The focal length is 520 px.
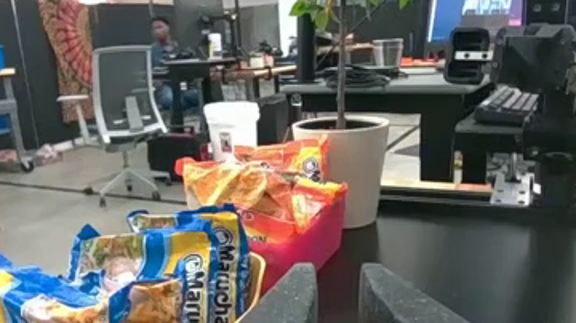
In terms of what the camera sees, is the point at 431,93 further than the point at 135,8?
No

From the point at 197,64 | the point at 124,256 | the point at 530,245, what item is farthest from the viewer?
the point at 197,64

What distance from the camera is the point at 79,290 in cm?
30.7

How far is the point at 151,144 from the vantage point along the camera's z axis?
13.516ft

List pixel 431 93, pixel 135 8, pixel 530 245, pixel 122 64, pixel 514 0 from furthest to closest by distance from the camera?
pixel 135 8
pixel 122 64
pixel 514 0
pixel 431 93
pixel 530 245

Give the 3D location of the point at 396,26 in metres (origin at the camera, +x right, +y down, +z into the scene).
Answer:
(0.301, -0.374, 1.466)

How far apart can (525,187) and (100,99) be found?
3.26 m

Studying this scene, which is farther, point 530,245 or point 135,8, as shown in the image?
point 135,8

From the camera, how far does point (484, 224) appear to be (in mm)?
682

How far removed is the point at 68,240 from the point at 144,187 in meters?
1.00

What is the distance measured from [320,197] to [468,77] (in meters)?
0.21

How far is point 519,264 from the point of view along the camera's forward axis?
1.824 feet

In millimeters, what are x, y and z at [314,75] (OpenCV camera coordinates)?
(67, -215, 1328)

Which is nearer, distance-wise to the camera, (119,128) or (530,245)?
(530,245)

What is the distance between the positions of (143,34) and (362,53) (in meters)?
3.94

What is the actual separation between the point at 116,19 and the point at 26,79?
99.7 cm

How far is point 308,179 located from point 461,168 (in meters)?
0.69

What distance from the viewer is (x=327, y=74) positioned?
1.32m

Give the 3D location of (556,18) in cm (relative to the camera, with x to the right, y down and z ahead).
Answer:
(27.6, -14.7, 53.9)

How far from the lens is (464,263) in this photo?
570mm

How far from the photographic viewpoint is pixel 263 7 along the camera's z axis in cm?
516.7

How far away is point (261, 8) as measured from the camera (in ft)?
17.01

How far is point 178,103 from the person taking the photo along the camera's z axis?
4229 mm
